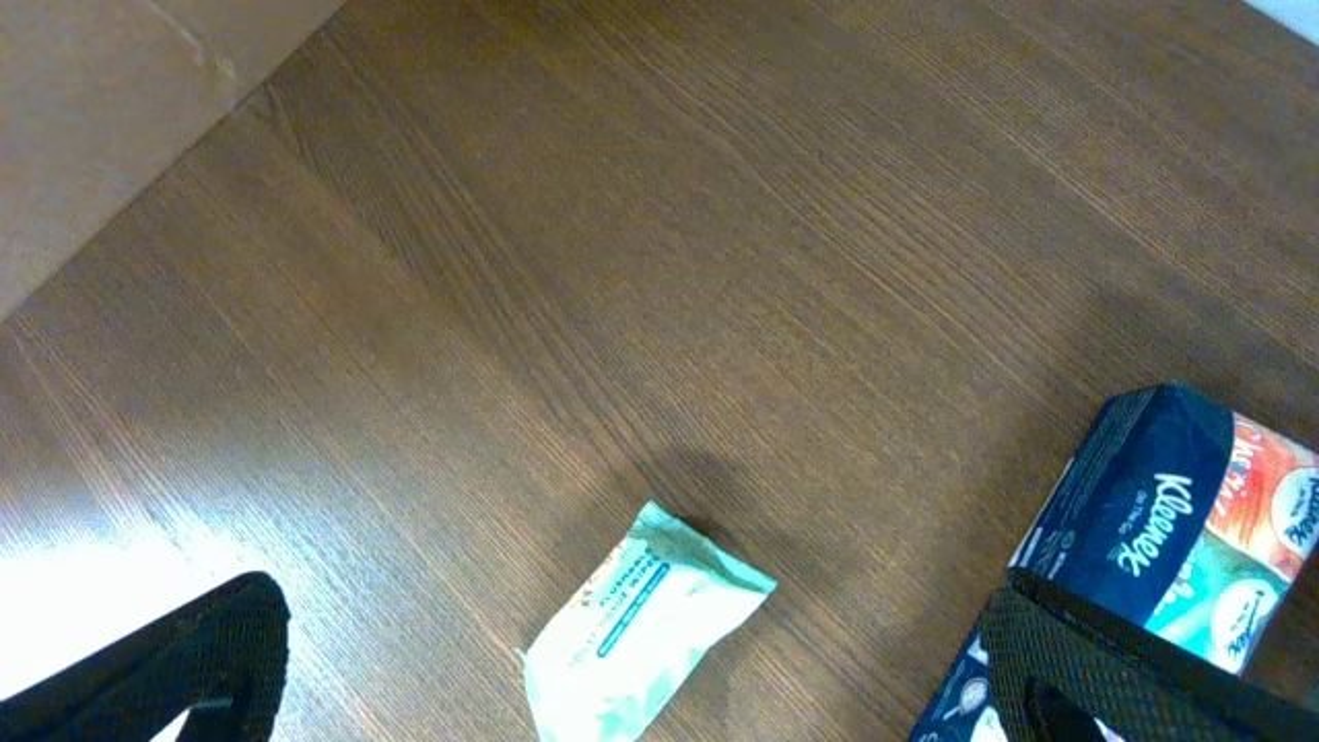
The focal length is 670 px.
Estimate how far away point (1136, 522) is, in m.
0.262
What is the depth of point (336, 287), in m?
0.389
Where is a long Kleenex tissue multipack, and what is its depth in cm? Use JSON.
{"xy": [1175, 532], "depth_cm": 25.7}
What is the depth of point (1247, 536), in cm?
25.7
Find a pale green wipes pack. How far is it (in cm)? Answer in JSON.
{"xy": [670, 594], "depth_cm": 28.7}
